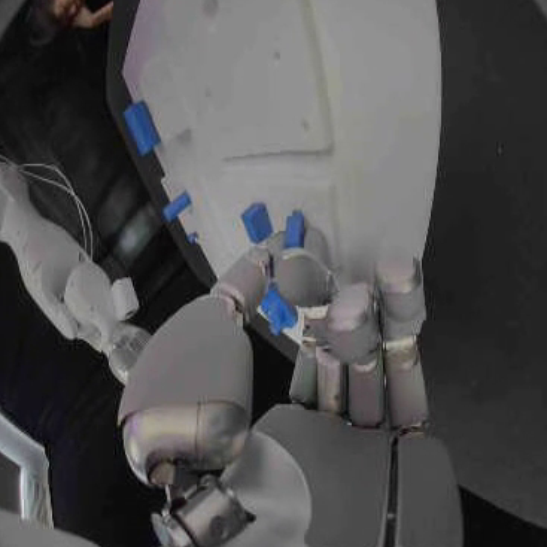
Query: Is it the point at [401, 210] or the point at [391, 82] that's farther from the camera? Format: JSON
Result: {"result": "point at [401, 210]"}
Query: For the log: distance between the point at [207, 161] and the point at [322, 230]? (Unit: centimetres) Format: JSON
Result: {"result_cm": 13.6}
Query: The point at [322, 230] is how far from the camera? (Unit: centimetres) Format: JSON
Result: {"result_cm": 12.5}
Query: what's the real distance the point at [230, 109] to the point at [167, 166]
(Unit: centimetres) Format: JSON
Result: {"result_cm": 22.1}
Query: quick q: the point at [167, 166] under 46 cm from the cam? Format: JSON
Result: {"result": true}
Query: Quick one: the point at [155, 258] nearer the lens than the point at [207, 161]? Format: JSON
Result: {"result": false}
Query: Compute the norm of the vector from the point at [391, 82] to the point at [155, 258]. (Unit: centimetres) Format: JSON
Result: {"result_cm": 133.4}
Query: Give me the depth of the point at [230, 109]. (Unit: centimetres) Format: JSON
Result: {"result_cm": 12.1}
